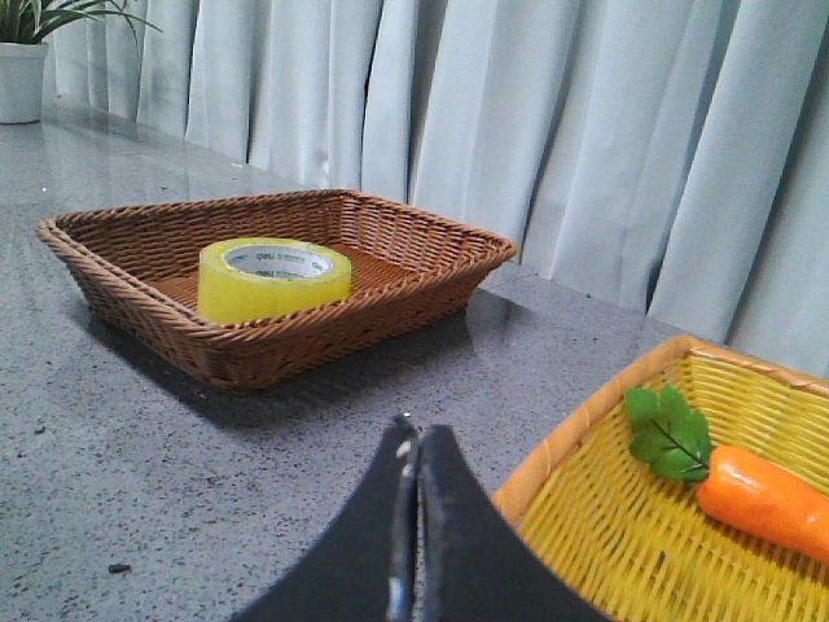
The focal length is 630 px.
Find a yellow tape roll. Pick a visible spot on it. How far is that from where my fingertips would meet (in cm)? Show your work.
Where the fingertips would meet: at (423, 469), depth ≈ 11.7 cm
Yellow tape roll: at (251, 277), depth ≈ 42.6 cm
Forward = object depth - fingertip depth = 42.6 - 11.7 = 30.9 cm
Right of the fingertips ≈ -11.3 cm
Down from the fingertips ≈ -4.5 cm
Straight-line distance = √(forward² + right² + down²) = √(30.9² + (-11.3)² + (-4.5)²) = 33.2 cm
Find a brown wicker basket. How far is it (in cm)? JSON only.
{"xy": [419, 262], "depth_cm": 64.0}
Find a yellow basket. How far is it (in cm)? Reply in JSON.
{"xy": [623, 531], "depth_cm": 32.1}
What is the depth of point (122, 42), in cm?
121.8
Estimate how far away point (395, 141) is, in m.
0.823
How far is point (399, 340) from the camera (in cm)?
51.7
